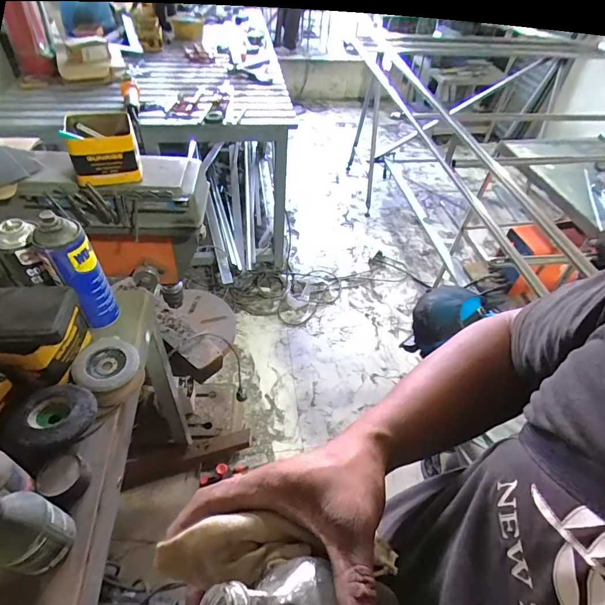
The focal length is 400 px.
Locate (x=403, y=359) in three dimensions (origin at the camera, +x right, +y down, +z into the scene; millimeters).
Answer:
(468, 263, 1832)

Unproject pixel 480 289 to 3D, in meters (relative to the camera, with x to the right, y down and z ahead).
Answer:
(0.697, -0.051, 1.547)

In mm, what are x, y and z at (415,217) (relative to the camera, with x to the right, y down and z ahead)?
(702, -527, 2454)

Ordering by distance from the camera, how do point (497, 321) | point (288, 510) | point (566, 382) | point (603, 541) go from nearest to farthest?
point (603, 541)
point (566, 382)
point (288, 510)
point (497, 321)

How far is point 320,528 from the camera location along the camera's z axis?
0.270 m

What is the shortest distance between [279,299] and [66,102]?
1.294m

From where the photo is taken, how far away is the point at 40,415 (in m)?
0.519

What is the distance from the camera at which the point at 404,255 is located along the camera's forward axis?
2299 mm

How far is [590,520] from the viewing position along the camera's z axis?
8.17 inches

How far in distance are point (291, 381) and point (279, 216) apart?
2.708 ft

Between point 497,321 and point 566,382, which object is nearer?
point 566,382

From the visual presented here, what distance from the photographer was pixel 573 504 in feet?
0.720

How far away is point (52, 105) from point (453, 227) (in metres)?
2.135

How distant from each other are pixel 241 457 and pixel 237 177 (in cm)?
191.5

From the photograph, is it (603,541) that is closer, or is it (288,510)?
(603,541)

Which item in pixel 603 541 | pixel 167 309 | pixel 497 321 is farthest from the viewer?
pixel 167 309

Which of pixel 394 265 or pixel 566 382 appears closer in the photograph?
pixel 566 382

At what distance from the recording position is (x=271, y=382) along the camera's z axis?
5.729 ft

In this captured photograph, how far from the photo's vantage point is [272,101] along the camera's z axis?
67.79 inches

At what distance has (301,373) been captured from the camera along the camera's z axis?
5.859 feet

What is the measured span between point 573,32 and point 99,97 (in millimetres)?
2010

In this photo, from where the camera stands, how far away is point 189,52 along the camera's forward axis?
209.3cm

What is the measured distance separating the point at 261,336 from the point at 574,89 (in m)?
1.861
